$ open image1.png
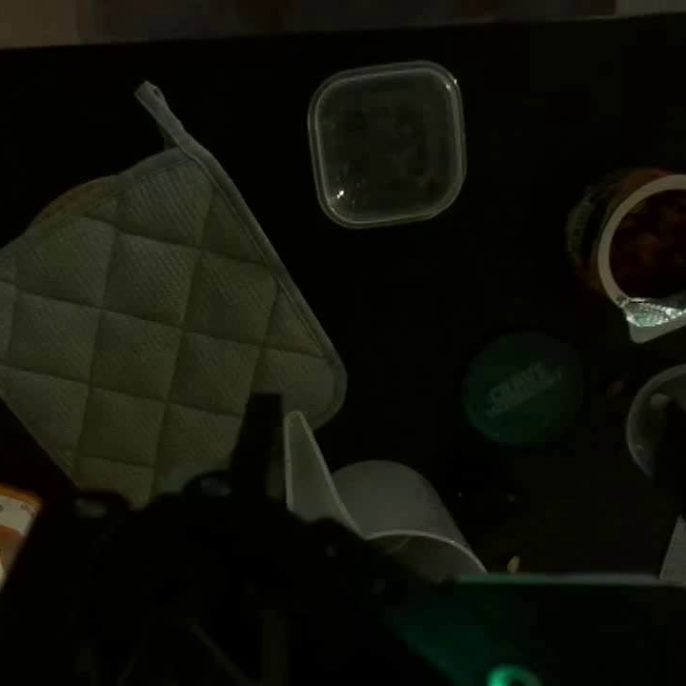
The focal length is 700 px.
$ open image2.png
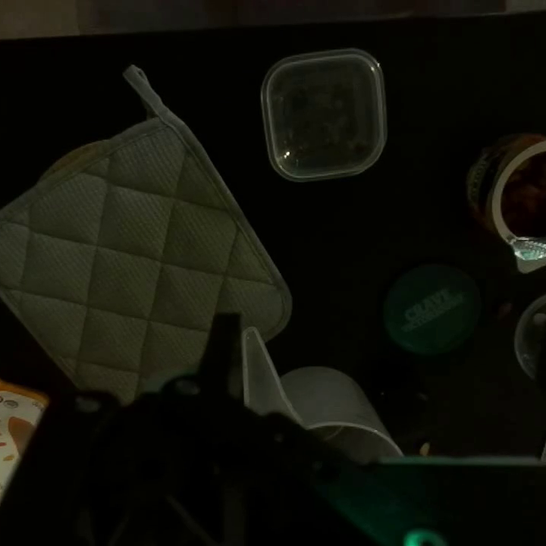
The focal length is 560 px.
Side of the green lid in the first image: right.
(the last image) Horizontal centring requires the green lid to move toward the left.
